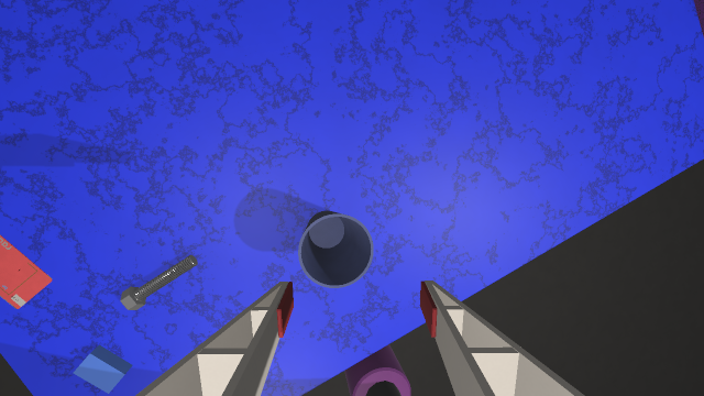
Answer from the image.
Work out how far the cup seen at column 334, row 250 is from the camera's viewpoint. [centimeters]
Around 42.4 cm.
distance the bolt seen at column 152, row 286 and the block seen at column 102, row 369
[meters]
approx 0.119 m
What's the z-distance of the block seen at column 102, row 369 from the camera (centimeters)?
Approximately 38.6 cm.
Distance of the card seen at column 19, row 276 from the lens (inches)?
I'd say 14.9 in.
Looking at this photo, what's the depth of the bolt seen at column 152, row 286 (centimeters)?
Approximately 38.8 cm.
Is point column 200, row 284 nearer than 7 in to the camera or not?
No
